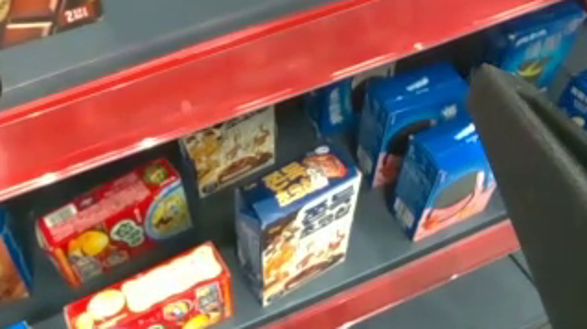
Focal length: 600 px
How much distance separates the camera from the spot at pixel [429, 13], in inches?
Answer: 12.8 in
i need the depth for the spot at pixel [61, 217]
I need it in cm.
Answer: 54.9 cm
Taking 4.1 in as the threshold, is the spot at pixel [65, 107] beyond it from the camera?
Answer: yep
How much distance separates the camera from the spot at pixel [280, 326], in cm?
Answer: 61.4 cm
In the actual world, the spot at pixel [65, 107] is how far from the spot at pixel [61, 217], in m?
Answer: 0.332 m
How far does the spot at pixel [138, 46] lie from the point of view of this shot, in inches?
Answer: 10.5 in
